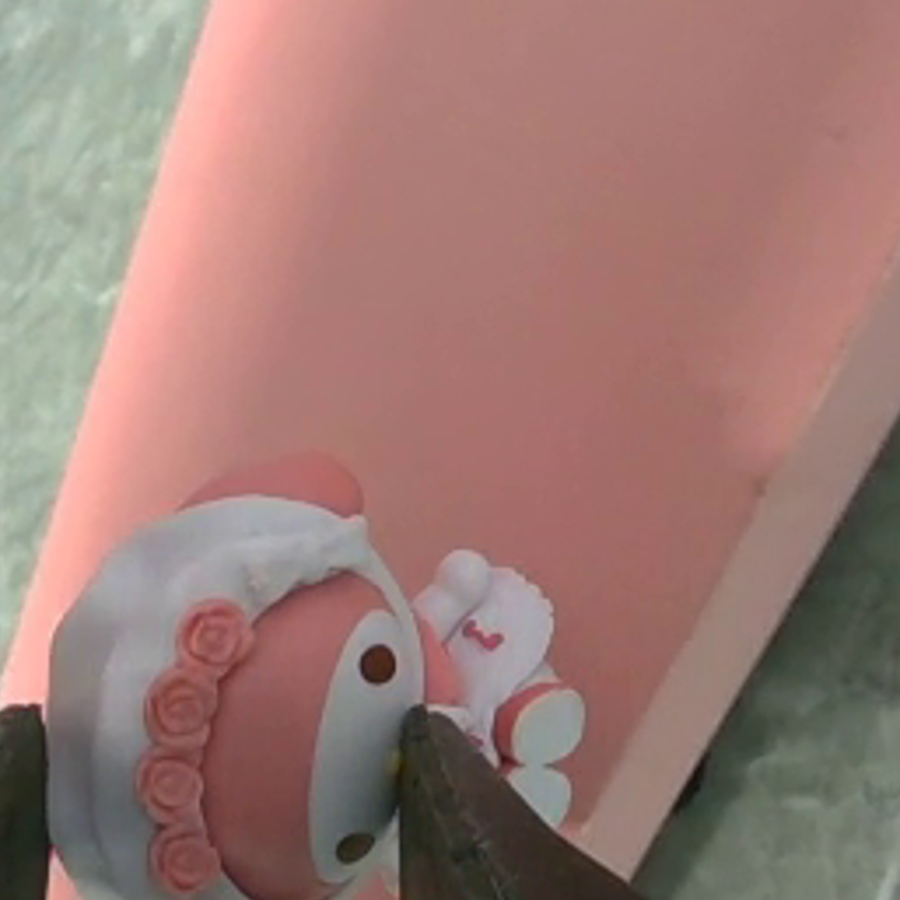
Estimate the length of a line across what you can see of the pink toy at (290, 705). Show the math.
Physical size ≈ 4.2 cm
Endpoints: (182, 511), (376, 860)
Size in the image = sqrt((376 - 182)^2 + (860 - 511)^2) = 399 px
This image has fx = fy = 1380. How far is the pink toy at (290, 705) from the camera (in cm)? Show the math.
Distance from the camera = focal length * physical size / size in the image = 1380 * 4.2 / 399 = 14.5 cm
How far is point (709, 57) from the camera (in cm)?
17.4
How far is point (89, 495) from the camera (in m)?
0.318
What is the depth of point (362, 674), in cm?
14.3
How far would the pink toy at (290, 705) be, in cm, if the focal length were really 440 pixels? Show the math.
Distance from the camera = focal length * physical size / size in the image = 440 * 4.2 / 399 = 4.6 cm
